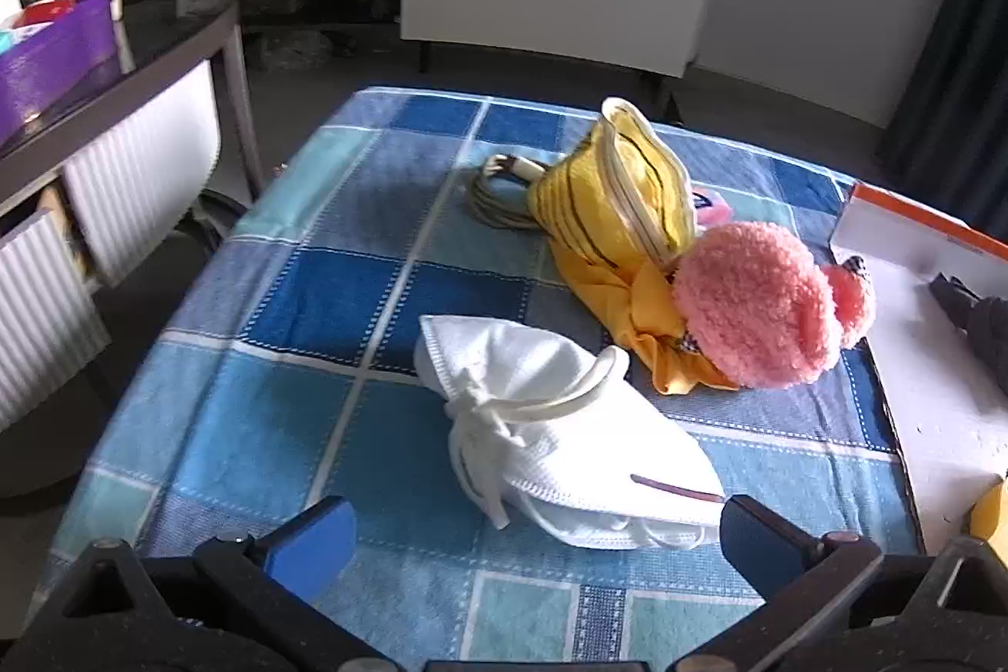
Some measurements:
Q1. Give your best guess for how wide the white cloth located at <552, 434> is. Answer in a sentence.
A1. The white cloth located at <552, 434> is roughly 5.9 centimeters across.

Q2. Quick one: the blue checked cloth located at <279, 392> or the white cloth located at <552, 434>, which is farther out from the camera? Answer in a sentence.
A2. Of the two, the white cloth located at <552, 434> and the blue checked cloth located at <279, 392>, the farther is the blue checked cloth.

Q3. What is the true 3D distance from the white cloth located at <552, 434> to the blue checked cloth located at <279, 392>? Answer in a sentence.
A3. Taking depth into account, the white cloth located at <552, 434> and the blue checked cloth located at <279, 392> are 11.7 centimeters apart.

